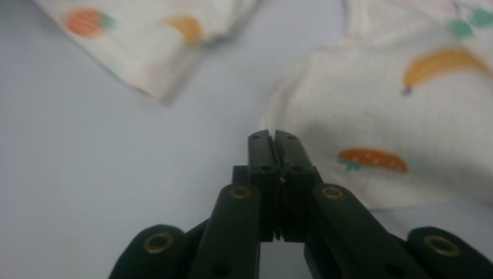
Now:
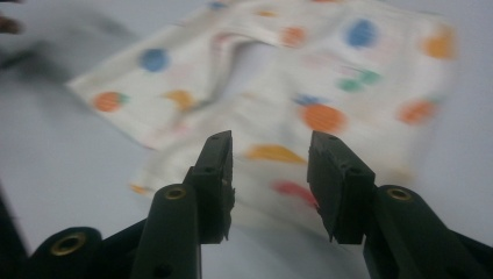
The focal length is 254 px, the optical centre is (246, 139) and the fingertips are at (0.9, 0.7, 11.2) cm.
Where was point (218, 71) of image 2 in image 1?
[246, 1]
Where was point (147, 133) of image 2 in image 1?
[138, 71]
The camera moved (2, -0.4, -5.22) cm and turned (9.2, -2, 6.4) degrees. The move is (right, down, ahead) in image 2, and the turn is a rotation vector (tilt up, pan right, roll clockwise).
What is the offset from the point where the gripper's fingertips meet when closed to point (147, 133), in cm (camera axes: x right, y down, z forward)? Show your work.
Match in image 1: (138, 71)
Lens distortion: small
With the camera's turn undone = (138, 71) rotated by (-9.2, 2, -6.4) degrees = (147, 125)
Disparity in y = 125 - 133 = -8 px, too small to triangulate
Depth by eye ≈ 21.2 cm
Right of the camera = (x - centre x) · depth / focal length = (147 - 246) · 21.2 / 254 = -8.3 cm
Down from the camera = (y - centre y) · depth / focal length = (133 - 139) · 21.2 / 254 = -0.5 cm
From the fingertips = (right, down, depth) - fingertips = (-8.3, -0.5, 21.2) - (0.9, 0.7, 11.2) = (-9.2, -1.2, 10.0) cm
Would closing now pinch that exact spot? no
